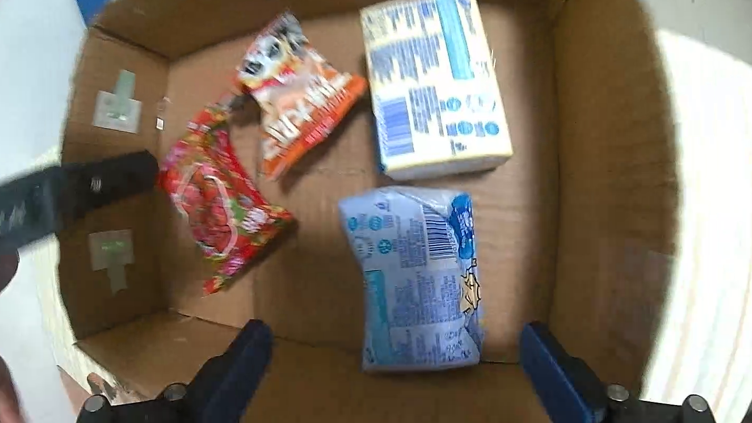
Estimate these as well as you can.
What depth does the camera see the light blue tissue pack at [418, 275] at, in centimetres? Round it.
15cm.
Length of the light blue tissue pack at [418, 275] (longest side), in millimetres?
89mm.
